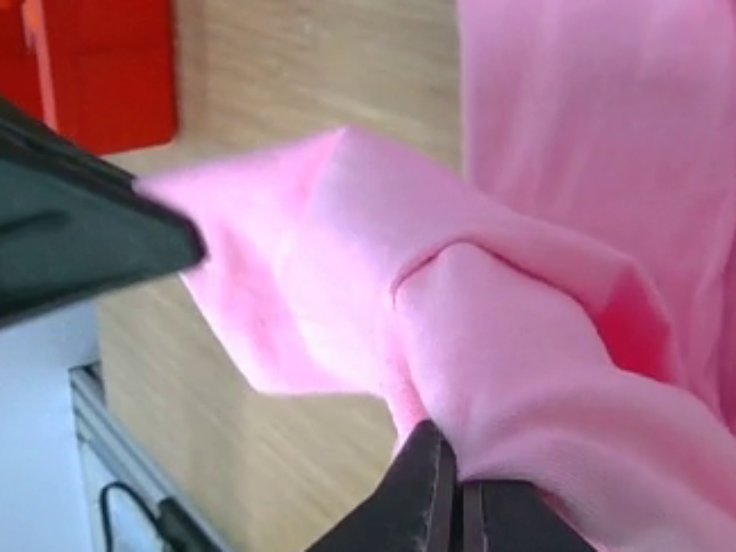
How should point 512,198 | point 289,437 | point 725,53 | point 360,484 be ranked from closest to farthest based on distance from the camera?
1. point 725,53
2. point 512,198
3. point 360,484
4. point 289,437

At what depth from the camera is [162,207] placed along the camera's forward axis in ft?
0.842

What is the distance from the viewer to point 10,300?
0.878 ft

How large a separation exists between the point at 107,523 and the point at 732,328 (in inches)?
28.94

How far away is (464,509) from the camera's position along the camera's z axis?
0.102 metres

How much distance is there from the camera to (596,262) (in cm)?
16.9

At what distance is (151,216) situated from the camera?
25.3cm

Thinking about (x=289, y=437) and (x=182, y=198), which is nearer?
(x=182, y=198)

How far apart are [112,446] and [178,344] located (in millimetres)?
225

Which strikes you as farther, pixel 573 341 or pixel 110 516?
pixel 110 516

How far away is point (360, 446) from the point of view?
46.4 centimetres

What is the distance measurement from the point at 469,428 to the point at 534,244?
0.169ft

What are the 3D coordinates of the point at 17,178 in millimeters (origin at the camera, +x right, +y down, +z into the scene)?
(-92, -25, 251)

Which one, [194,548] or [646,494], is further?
[194,548]

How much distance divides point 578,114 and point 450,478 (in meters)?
0.209

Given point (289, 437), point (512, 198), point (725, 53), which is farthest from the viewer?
point (289, 437)

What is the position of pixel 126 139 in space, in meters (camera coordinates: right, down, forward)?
(-0.138, -0.078, 0.541)

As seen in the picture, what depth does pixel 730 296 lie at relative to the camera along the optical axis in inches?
10.17

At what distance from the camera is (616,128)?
283 mm

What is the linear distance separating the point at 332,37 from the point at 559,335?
290mm

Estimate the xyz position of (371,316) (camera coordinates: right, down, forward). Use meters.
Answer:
(0.001, 0.008, 0.179)

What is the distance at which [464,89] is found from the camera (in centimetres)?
34.1

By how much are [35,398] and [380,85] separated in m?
0.619
